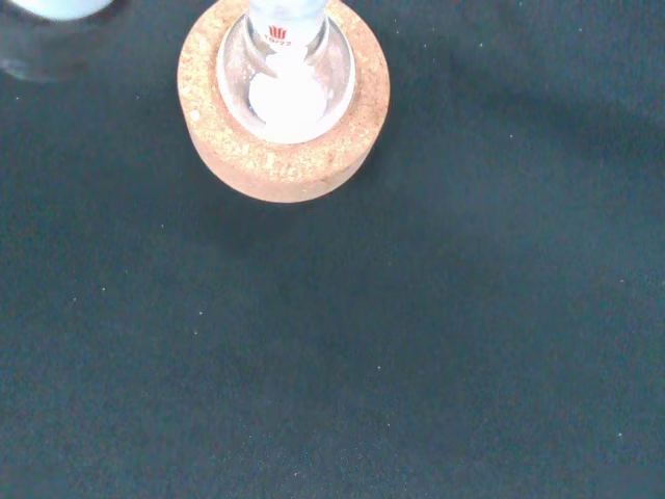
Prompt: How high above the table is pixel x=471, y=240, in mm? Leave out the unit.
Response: 0

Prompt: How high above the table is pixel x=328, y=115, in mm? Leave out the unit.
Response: 33

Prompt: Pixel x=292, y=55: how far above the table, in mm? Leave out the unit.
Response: 66

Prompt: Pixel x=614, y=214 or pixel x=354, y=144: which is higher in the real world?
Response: pixel x=354, y=144

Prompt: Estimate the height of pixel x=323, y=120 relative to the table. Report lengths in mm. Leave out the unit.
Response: 33

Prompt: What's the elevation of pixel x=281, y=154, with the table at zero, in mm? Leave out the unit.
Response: 29

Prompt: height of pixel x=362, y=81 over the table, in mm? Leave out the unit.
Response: 30

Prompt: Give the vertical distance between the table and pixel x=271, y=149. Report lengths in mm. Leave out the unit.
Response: 29

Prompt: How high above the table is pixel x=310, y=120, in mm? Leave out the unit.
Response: 33

